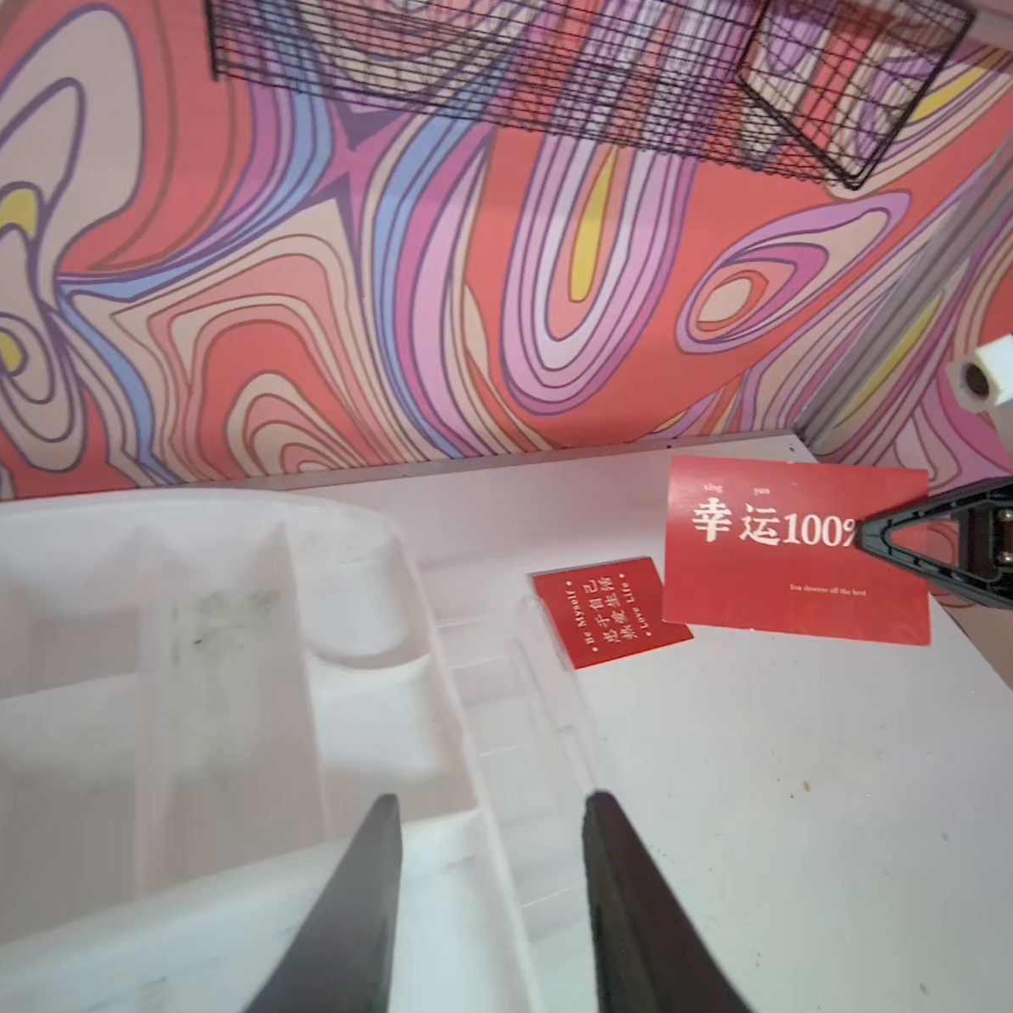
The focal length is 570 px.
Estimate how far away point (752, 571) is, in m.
0.338
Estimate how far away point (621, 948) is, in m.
0.071
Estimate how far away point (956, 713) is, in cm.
58.2
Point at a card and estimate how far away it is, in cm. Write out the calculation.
Location: (765, 560)
Endpoints: (795, 632), (806, 463)
Size in the image = √((806 − 795)² + (632 − 463)²) = 169 px
Real size ≈ 9.4 cm
Distance from the camera = focal length × real size ÷ size in the image = 570 × 9.4 ÷ 169 = 31.7 cm
